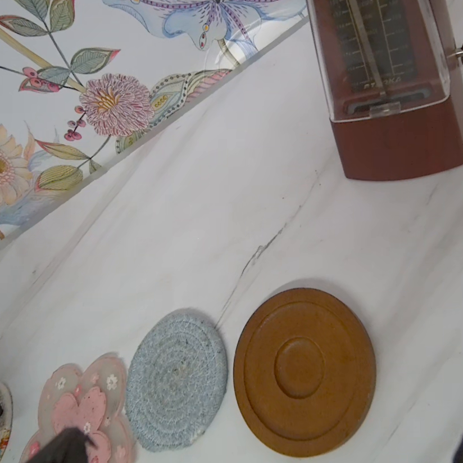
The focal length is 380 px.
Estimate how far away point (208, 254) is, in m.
0.37
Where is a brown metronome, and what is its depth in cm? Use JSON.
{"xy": [389, 52], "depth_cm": 22.7}
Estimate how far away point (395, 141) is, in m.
0.27
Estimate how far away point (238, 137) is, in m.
0.41
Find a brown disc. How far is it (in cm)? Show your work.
Location: (302, 359)
Edge pixels: (234, 372), (375, 372)
Size in pixels = 375 - 234 = 141 px
Physical size ≈ 10.6 cm
Depth = focal length * physical size / size in pixels = 380 * 10.6 / 141 = 28.6 cm
